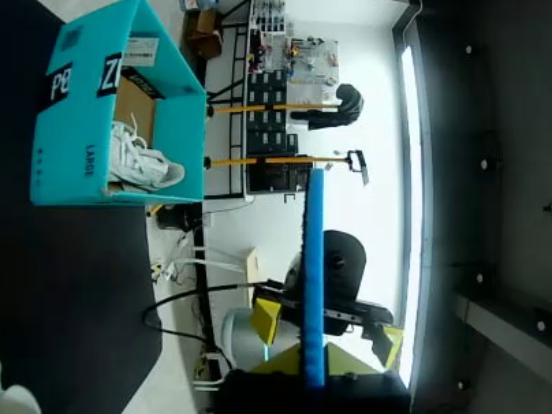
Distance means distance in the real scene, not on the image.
Straight-line distance, the spot at x=323, y=89 to the spot at x=109, y=309: 10.7 feet.
Measured from the camera, the spot at x=390, y=116 is 10.7 feet away.
The real-world distance between the spot at x=179, y=219 and the spot at x=112, y=304 is approximately 6.4 feet.
The camera depth at the spot at x=109, y=309 is 1.6 feet.
